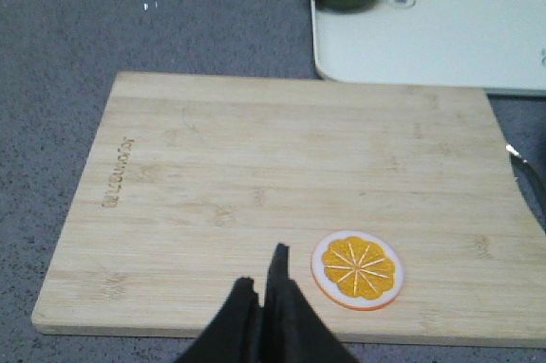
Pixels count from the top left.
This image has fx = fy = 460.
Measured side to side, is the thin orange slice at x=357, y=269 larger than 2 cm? Yes.
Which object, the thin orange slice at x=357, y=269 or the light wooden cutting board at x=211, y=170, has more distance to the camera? The light wooden cutting board.
